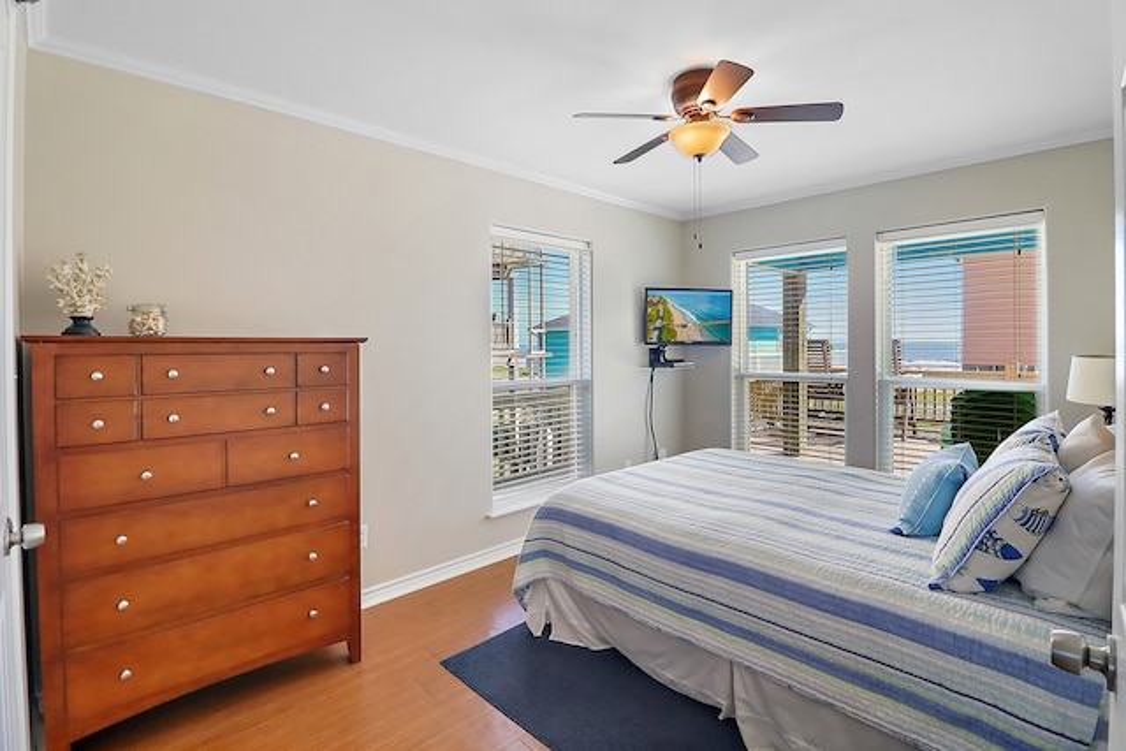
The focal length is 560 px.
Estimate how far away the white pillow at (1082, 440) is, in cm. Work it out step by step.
Edge pixels: (1057, 458), (1111, 429)
Real span ≈ 21.0 cm
Apparent span = √((1111 − 1057)² + (458 − 429)²) = 61 px
Distance = focal length × real span ÷ apparent span = 560 × 21.0 ÷ 61 = 192.8 cm
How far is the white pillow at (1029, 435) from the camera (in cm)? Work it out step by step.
Edge pixels: (985, 462), (1058, 411)
Real span ≈ 34.5 cm
Apparent span = √((1058 − 985)² + (462 − 411)²) = 89 px
Distance = focal length × real span ÷ apparent span = 560 × 34.5 ÷ 89 = 217.1 cm
